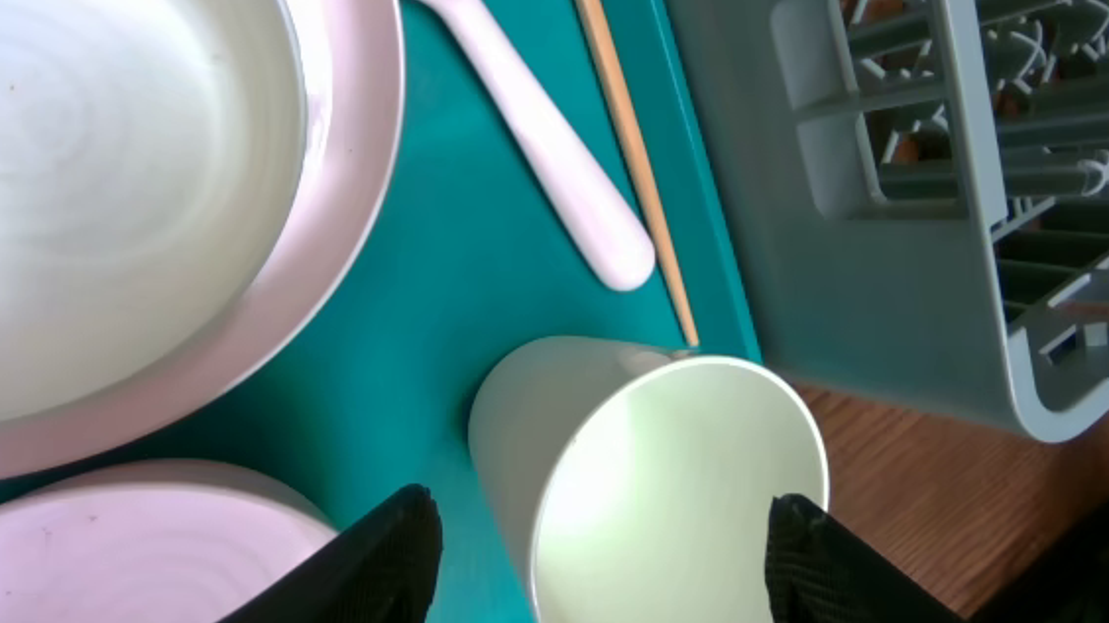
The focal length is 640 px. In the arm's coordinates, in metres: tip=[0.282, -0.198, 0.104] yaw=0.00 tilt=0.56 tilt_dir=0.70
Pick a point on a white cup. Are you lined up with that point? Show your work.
White cup: at (640, 447)
Going straight down, the gripper lands at: (528, 449)
Gap right in the image ≈ 0.054 m
Gap up in the image ≈ -0.025 m
Image right, in the arm's axes = (cos(yaw), sin(yaw)) = (cos(0.00), sin(0.00)) = (1.000, 0.000)
Image up, in the arm's axes = (-sin(yaw), cos(yaw)) = (0.000, 1.000)
Move = gap right × image right + gap up × image up = 0.054 × (1.000, 0.000) + (-0.025) × (0.000, 1.000) = (0.054, -0.025) m
Goal = tip + move = (0.282, -0.198) + (0.054, -0.025) = (0.336, -0.223) m
Distance to move = √(0.054² + (-0.025)²) = 0.060 m
Lined up (within 0.02 m)? 0.060 ≥ 0.02, so no
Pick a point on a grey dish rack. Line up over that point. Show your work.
Grey dish rack: at (964, 107)
Going straight down, the gripper lands at: (528, 449)
Gap right in the image ≈ 0.092 m
Gap up in the image ≈ 0.070 m
Image right, in the arm's axes = (cos(yaw), sin(yaw)) = (cos(0.00), sin(0.00)) = (1.000, 0.000)
Image up, in the arm's axes = (-sin(yaw), cos(yaw)) = (0.000, 1.000)
Move = gap right × image right + gap up × image up = 0.092 × (1.000, 0.000) + 0.070 × (0.000, 1.000) = (0.092, 0.070) m
Goal = tip + move = (0.282, -0.198) + (0.092, 0.070) = (0.374, -0.128) m
Distance to move = √(0.092² + 0.070²) = 0.116 m
Lined up already (within 0.02 m)? 0.116 ≥ 0.02, so no
